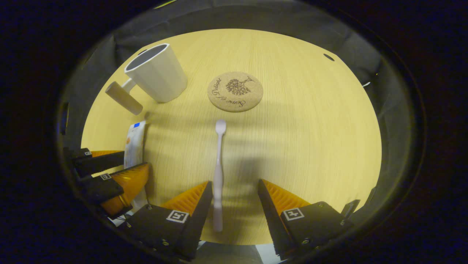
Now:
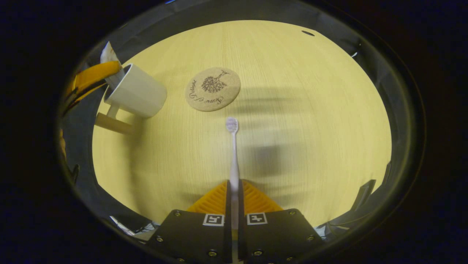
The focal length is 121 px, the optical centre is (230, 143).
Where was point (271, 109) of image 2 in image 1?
[285, 123]
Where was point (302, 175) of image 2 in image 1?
[299, 187]
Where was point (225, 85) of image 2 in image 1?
[249, 91]
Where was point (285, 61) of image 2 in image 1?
[305, 82]
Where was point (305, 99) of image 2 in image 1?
[315, 121]
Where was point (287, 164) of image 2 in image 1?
[288, 175]
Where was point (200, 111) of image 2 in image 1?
[219, 109]
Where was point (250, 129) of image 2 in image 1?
[263, 137]
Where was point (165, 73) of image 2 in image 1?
[189, 64]
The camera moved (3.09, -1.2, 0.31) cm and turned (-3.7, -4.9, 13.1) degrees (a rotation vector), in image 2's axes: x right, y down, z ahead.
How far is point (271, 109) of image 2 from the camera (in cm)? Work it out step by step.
In image 1: (285, 123)
Lens distortion: too large to triangulate
Depth by eye ≈ 16.4 cm
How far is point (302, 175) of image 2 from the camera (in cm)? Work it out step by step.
In image 1: (299, 187)
Lens distortion: too large to triangulate
Depth by eye ≈ 14.6 cm
